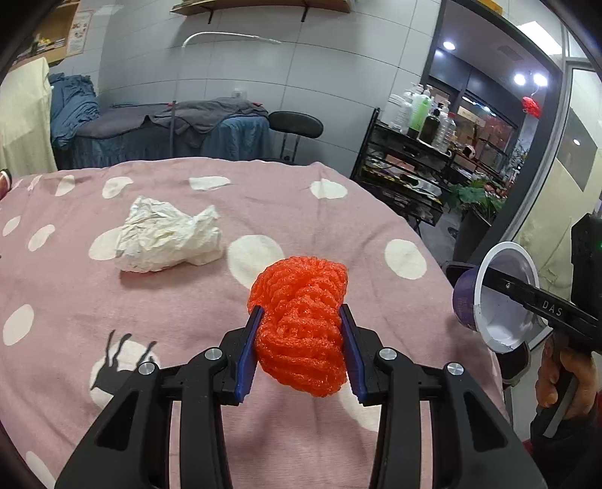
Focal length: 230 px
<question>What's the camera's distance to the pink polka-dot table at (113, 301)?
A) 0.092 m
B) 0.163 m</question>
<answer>B</answer>
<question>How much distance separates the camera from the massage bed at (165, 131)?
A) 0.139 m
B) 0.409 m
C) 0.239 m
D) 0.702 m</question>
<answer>D</answer>
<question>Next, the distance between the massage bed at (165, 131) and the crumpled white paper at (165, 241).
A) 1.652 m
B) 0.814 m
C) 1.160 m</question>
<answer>B</answer>
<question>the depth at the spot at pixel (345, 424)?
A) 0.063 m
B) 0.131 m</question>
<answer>B</answer>
